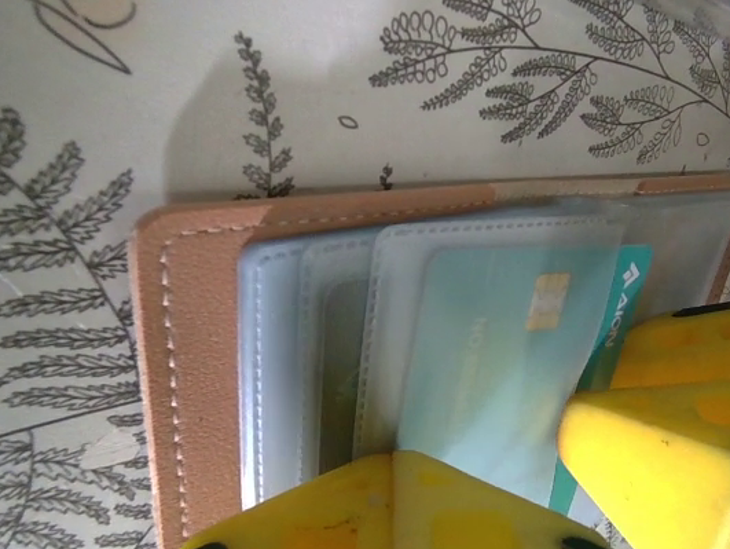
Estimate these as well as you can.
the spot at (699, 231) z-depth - 5.1 in
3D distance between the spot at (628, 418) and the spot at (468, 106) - 2.5 in
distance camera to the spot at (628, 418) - 3.8 in
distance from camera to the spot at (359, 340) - 3.2 in
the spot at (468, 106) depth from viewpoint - 3.5 in
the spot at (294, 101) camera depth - 2.8 in
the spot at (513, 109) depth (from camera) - 3.7 in
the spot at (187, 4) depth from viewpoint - 2.4 in
